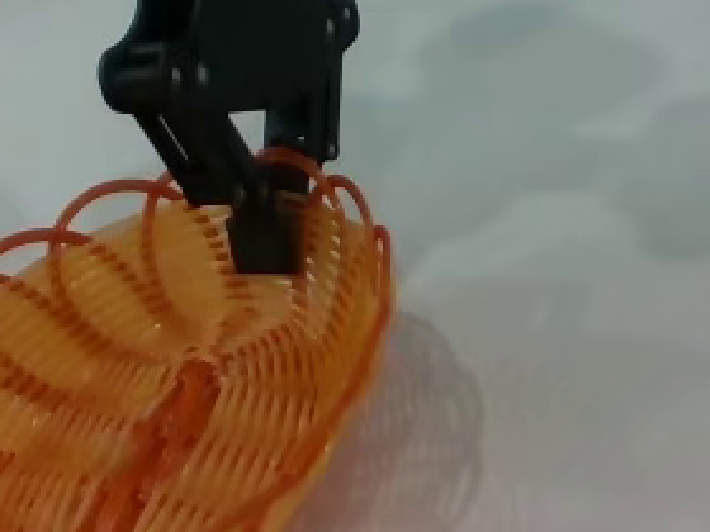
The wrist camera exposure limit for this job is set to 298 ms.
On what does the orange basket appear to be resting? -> The orange basket appears to be resting on a pale, whitish surface.
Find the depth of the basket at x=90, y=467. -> approximately 40.8 cm
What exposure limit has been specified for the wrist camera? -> The specified exposure limit for the wrist camera is 298 ms.
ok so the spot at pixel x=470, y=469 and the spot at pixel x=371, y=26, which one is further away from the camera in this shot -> the spot at pixel x=371, y=26
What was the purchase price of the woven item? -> The photo cannot show that.
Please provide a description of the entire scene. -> A black robotic gripper reaches down from the top of the view to an orange woven basket with looped edging. The basket occupies the lower left of the view and rests on a pale surface. Soft grey shadows fall across the surface on the right.
